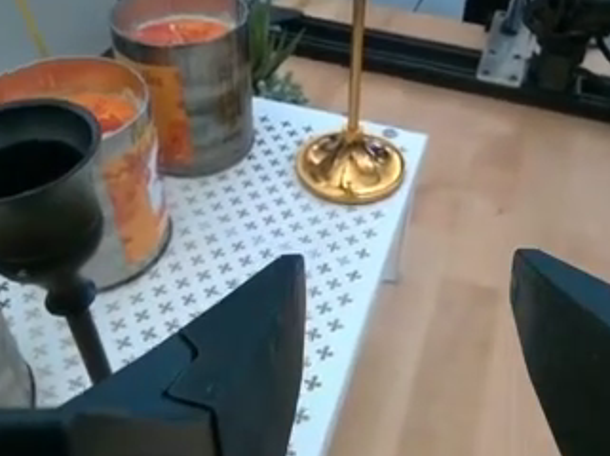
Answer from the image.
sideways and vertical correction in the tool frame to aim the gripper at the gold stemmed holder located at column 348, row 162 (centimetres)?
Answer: 1.0 centimetres to the left and 6.6 centimetres down.
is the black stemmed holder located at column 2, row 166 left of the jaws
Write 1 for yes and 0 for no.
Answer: 1
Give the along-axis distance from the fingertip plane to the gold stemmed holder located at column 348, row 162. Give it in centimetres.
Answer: 24.1 centimetres.
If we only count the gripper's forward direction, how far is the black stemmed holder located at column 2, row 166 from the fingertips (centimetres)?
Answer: 1.8 centimetres.
